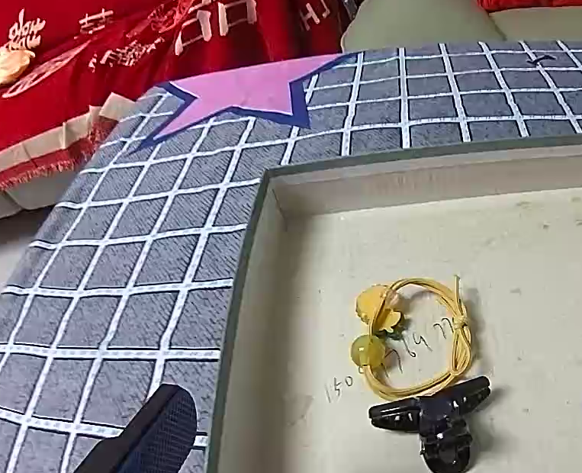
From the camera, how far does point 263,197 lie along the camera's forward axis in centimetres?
23.3

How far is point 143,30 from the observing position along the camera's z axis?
101.5 cm

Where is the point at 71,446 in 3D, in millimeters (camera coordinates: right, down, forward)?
(-108, 94, 188)

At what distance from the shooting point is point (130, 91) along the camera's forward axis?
904 millimetres

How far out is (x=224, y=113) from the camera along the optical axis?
38.7 cm

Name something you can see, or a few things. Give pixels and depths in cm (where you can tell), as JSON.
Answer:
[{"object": "tray", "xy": [233, 342], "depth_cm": 17.3}, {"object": "yellow cord bracelet", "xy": [415, 334]}, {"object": "tabletop", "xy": [95, 281], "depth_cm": 27.1}, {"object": "hair clip", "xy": [437, 421], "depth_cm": 14.0}]

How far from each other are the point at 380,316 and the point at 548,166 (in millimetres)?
123

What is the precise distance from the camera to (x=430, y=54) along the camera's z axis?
393 millimetres

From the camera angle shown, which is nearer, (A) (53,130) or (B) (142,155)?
(B) (142,155)

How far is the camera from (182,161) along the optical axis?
34.5cm

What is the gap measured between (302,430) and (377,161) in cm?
13.4

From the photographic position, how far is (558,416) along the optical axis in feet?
0.461

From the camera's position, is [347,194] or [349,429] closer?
[349,429]

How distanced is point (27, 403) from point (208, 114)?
10.66 inches

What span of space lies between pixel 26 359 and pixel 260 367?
154 mm

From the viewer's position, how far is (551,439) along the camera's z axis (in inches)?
5.32

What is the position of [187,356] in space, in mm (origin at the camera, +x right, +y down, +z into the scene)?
(-50, 55, 212)

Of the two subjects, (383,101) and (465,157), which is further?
(383,101)
